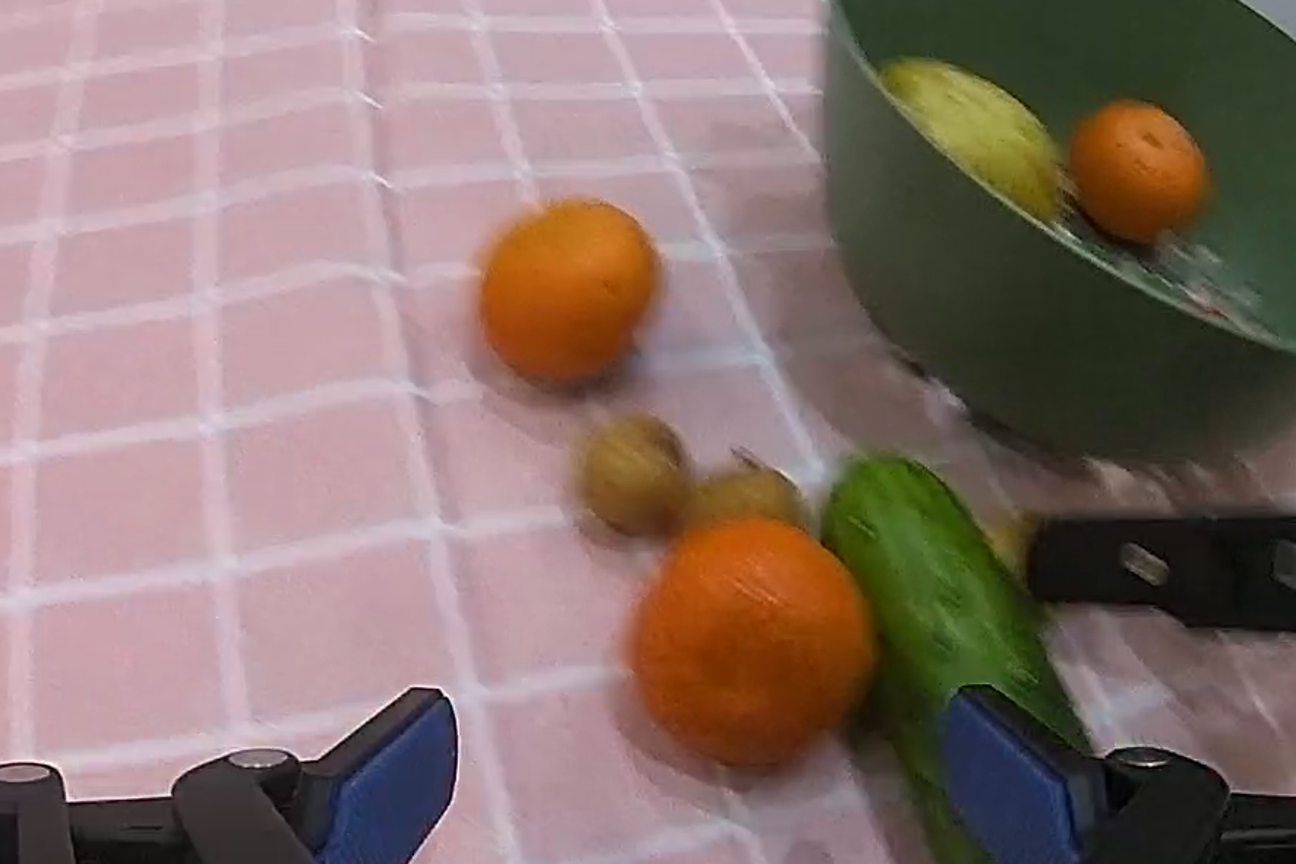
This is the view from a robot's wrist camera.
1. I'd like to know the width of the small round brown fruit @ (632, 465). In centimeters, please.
2.5 centimeters or so.
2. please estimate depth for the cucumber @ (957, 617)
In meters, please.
I'd say 0.207 meters.
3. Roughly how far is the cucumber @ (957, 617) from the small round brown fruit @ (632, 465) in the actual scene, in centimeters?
Approximately 7.4 centimeters.
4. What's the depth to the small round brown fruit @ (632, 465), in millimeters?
It's 230 millimeters away.
